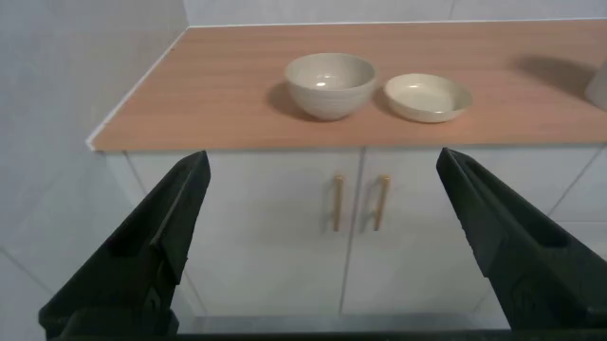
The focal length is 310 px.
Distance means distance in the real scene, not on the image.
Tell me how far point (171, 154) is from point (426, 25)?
773 millimetres

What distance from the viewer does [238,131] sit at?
45.8 centimetres

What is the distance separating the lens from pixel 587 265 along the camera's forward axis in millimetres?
70

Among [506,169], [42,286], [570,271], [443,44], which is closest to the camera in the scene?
[570,271]

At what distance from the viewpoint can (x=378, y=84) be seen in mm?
581

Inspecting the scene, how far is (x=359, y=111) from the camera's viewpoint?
505mm

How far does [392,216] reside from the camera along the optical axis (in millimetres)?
609

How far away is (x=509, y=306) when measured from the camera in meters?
0.08

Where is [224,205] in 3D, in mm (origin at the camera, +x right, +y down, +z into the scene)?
(-141, 56, 562)

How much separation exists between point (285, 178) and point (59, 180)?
0.31 metres

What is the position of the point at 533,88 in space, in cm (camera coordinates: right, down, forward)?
(45.1, -16.7, 59.0)

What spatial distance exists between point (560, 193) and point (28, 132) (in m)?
0.85

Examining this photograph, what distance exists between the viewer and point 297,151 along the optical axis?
1.556ft

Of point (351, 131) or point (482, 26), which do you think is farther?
point (482, 26)

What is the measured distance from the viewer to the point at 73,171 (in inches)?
16.75

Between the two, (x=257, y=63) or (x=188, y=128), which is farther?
(x=257, y=63)

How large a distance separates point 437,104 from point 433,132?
96mm

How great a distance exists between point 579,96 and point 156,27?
2.798 feet

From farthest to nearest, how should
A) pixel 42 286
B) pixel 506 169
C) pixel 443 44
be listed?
pixel 443 44
pixel 506 169
pixel 42 286

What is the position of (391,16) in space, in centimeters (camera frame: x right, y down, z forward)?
(25.6, -45.1, 87.2)

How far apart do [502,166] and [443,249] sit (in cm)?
25.9

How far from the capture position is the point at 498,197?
0.311 ft

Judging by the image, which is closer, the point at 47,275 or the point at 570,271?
the point at 570,271
